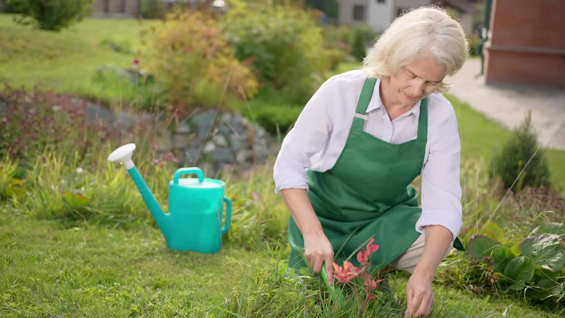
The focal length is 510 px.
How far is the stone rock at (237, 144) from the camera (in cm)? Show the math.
Edges: (229, 143), (247, 143)
Actual size ≈ 23.5 cm
Size in pixels = 247 − 229 = 18 px
Depth = focal length × actual size ÷ size in pixels = 510 × 23.5 ÷ 18 = 665.8 cm
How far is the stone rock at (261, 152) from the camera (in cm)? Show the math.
Edges: (252, 150), (268, 150)
Actual size ≈ 22.5 cm
Size in pixels = 268 − 252 = 16 px
Depth = focal length × actual size ÷ size in pixels = 510 × 22.5 ÷ 16 = 717.2 cm
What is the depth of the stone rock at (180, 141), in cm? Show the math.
Edges: (173, 141), (189, 141)
Actual size ≈ 21.5 cm
Size in pixels = 189 − 173 = 16 px
Depth = focal length × actual size ÷ size in pixels = 510 × 21.5 ÷ 16 = 685.3 cm
